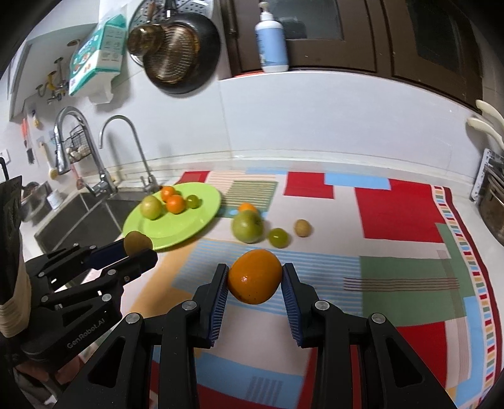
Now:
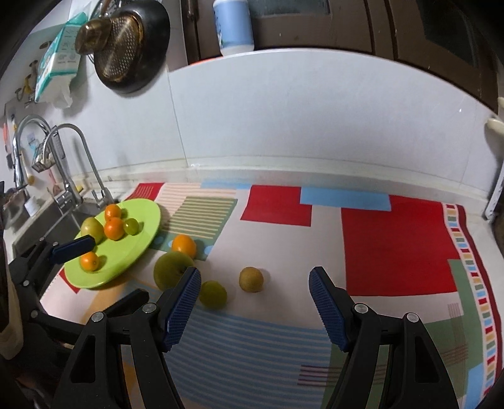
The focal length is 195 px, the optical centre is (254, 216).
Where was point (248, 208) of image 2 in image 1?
[288, 188]
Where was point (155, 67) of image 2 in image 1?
[205, 74]
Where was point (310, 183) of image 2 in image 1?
[331, 170]
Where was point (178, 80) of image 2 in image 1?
[227, 87]
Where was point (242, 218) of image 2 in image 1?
[284, 194]
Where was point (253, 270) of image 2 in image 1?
[303, 222]
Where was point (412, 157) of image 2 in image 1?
[405, 151]
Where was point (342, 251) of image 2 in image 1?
[358, 214]
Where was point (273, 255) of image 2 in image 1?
[312, 216]
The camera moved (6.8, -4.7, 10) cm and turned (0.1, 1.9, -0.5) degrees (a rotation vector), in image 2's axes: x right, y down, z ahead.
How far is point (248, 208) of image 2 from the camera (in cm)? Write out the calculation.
Match in image 1: (288, 188)
Lens distortion: small
With the camera's turn undone = (288, 188) rotated by (-0.1, -1.9, 0.5) degrees = (282, 189)
Disparity in x = 282 - 248 = 34 px
Pixels from centre = 282 - 254 = 28 px
Depth = (focal length * move right - pixels from centre * move ahead) / disparity = (195 * 6.8 - 28 * 10) / 34 = (1326 - 280) / 34 = 1046 / 34 = 30.8 cm
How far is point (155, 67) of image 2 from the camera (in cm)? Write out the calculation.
Match in image 1: (205, 74)
Lens distortion: too large to triangulate
Depth ≈ 24.2 cm
